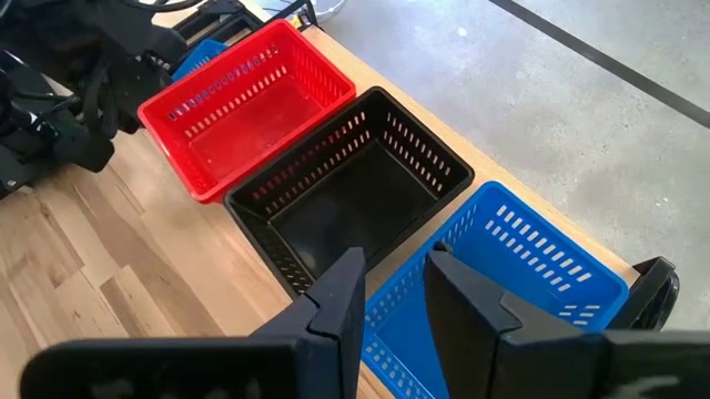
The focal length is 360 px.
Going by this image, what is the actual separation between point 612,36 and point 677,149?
0.61 meters

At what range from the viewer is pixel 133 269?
465mm

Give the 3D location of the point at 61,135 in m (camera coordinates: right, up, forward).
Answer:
(-0.437, 0.096, 0.521)

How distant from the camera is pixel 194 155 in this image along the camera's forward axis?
1.106 ft

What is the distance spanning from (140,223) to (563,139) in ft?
4.93

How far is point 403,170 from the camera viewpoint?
326 mm

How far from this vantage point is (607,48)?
162.0 centimetres

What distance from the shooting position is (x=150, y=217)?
492mm

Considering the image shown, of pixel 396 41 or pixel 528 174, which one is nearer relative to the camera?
pixel 528 174

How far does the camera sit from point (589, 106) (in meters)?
1.50

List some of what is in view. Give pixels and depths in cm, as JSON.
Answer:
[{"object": "black basket", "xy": [355, 188], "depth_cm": 32.2}, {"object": "blue basket", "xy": [521, 278], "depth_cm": 28.7}]

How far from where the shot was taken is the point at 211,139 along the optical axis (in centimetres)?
35.0

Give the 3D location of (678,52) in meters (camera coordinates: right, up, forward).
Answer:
(1.415, 0.661, 1.590)

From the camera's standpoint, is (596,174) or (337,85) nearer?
(337,85)

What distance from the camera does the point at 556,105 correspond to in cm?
151.3

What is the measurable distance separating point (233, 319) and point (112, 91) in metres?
0.29

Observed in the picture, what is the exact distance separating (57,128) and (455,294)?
0.65 meters
